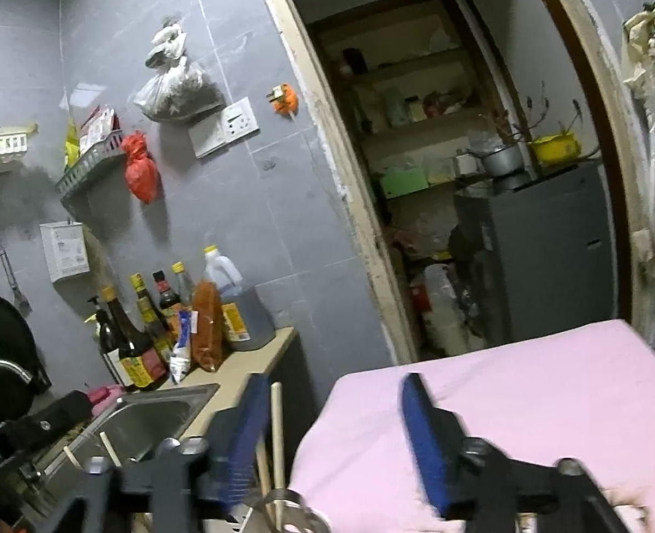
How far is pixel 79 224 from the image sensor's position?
743 millimetres

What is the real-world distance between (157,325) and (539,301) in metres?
1.213

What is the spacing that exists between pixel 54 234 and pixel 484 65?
2103 mm

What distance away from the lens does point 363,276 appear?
2.455 feet

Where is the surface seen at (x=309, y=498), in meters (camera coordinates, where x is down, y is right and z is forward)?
(0.237, -0.020, 0.284)

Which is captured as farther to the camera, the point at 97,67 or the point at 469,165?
the point at 469,165

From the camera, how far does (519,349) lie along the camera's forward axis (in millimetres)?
406

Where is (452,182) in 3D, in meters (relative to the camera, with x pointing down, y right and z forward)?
(-0.502, 0.726, 1.829)

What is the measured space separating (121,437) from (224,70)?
91.3cm

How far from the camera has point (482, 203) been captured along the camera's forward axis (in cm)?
103.9

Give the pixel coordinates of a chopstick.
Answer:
[278, 474]

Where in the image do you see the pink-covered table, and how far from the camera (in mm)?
[547,408], 284 mm

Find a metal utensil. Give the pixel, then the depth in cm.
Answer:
[299, 528], 15.6 cm

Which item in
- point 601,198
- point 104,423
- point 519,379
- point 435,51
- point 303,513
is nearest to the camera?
point 303,513

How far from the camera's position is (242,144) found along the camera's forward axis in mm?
717

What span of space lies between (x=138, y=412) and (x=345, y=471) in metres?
0.602

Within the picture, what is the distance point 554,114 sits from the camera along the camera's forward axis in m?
1.093

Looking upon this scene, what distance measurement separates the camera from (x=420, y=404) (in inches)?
3.75

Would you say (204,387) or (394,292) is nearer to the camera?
(204,387)

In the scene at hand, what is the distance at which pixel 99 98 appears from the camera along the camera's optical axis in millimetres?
754
